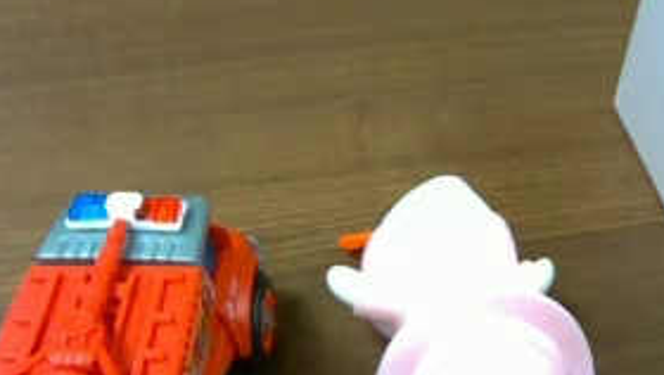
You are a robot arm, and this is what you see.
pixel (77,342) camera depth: 185 millimeters.
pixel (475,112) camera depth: 368 millimeters.
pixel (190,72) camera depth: 399 millimeters.
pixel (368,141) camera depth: 355 millimeters.
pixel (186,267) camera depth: 212 millimeters.
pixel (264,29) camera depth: 427 millimeters.
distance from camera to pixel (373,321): 253 millimeters.
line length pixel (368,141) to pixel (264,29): 106 millimeters.
